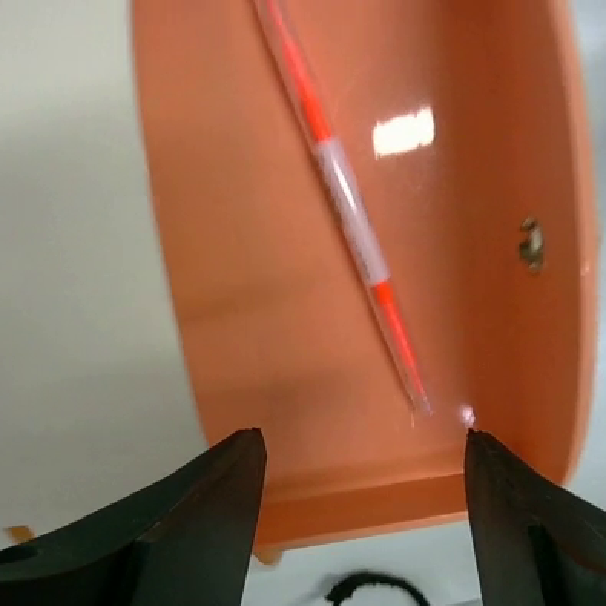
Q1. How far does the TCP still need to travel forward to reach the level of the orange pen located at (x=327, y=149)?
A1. 90 mm

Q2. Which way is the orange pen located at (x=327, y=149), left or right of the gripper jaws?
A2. Left

